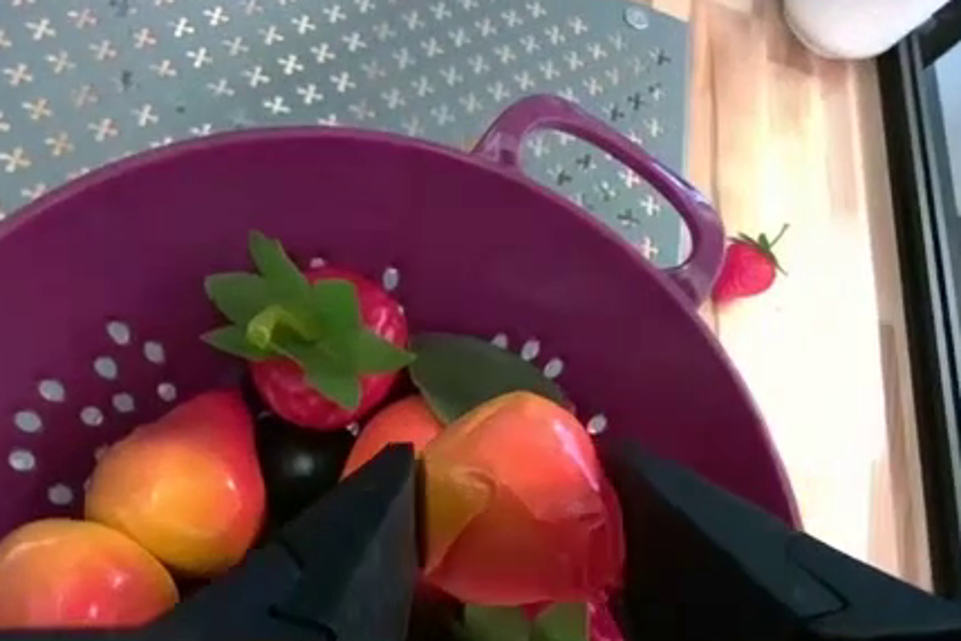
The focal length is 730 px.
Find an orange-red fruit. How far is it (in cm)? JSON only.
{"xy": [66, 574], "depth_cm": 10.8}
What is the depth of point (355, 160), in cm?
13.0
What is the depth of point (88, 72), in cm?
19.1
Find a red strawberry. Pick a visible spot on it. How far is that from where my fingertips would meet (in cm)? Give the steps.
Where the fingertips would meet: pixel (529, 480), depth: about 10.9 cm
Red strawberry: pixel (747, 270), depth: about 39.1 cm
Ahead = object depth - fingertip depth = 39.1 - 10.9 = 28.2 cm
Right of the fingertips: about 14.5 cm
Down from the fingertips: about -6.5 cm
Distance = sqrt(ahead^2 + right^2 + down^2) = sqrt(28.2^2 + 14.5^2 + (-6.5)^2) = 32.4 cm
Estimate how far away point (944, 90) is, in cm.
210.9
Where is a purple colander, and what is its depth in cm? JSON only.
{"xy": [36, 352], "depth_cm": 11.9}
